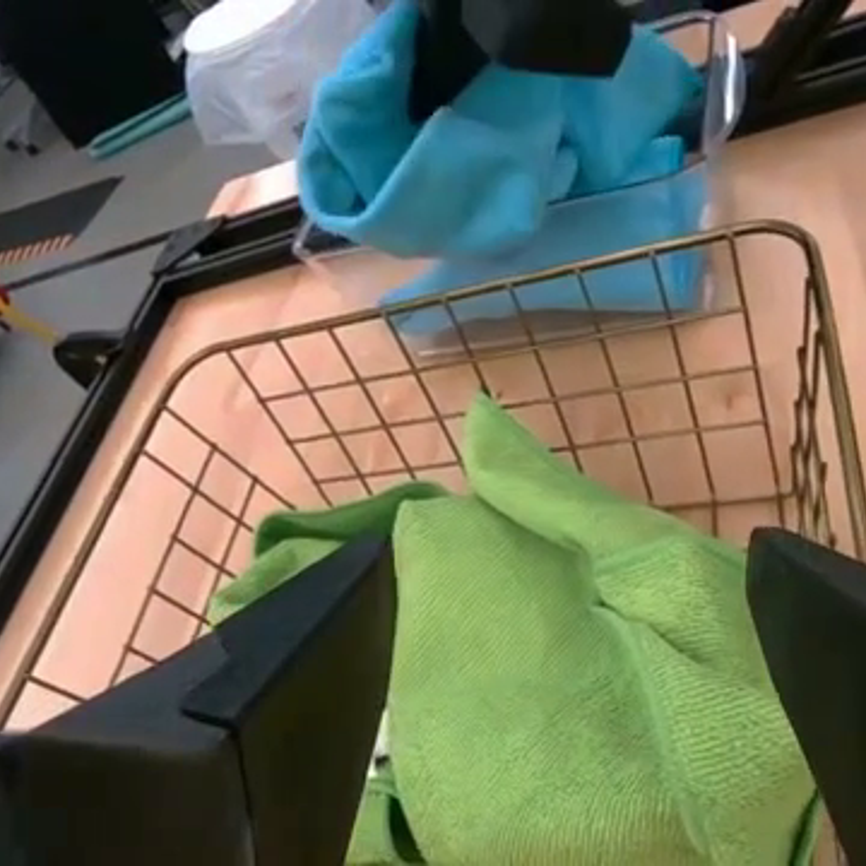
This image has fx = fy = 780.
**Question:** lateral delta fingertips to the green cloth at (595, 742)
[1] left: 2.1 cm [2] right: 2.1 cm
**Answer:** [2]

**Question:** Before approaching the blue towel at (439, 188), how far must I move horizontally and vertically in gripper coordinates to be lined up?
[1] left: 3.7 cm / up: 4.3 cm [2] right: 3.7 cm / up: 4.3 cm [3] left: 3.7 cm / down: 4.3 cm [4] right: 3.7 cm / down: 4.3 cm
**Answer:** [1]

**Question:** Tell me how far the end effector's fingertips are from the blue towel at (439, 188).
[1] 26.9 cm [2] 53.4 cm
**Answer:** [1]

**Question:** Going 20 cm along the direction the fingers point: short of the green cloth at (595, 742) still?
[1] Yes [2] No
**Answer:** [2]

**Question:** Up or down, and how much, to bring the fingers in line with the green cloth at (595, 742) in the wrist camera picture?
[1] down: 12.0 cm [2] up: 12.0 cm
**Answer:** [1]

